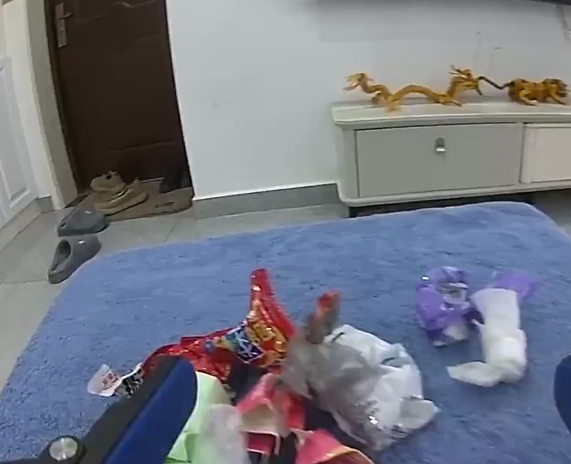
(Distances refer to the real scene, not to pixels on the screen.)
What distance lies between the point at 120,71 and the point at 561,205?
2.210m

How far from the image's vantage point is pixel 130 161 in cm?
226.9

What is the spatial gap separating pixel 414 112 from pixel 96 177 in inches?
71.55

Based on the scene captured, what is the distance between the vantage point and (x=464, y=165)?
1.275 meters

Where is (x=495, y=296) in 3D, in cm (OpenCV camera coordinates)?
(13.5, 4.3, 24.9)

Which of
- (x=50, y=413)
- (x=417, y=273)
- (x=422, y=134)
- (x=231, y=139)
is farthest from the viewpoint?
(x=231, y=139)

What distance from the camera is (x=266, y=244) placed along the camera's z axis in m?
0.431

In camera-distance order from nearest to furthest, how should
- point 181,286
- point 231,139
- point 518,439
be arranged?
point 518,439, point 181,286, point 231,139

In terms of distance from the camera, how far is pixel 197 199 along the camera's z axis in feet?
5.626

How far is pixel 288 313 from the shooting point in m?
0.326

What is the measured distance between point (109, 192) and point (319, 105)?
1287mm

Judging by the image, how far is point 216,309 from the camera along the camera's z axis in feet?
1.134

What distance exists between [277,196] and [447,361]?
4.756 feet

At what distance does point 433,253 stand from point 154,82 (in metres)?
2.059

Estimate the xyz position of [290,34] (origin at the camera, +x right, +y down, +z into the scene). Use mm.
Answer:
(-6, -698, 1404)

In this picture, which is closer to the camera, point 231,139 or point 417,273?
point 417,273

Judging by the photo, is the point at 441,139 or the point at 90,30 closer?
the point at 441,139

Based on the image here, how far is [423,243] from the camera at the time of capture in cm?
38.7

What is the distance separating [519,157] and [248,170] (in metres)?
0.999

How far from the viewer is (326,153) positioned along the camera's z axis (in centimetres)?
158.9

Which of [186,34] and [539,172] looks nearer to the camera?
[539,172]

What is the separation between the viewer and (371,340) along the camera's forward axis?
218 millimetres

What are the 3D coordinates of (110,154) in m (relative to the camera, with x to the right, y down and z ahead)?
(-1.014, -0.428, 2.263)
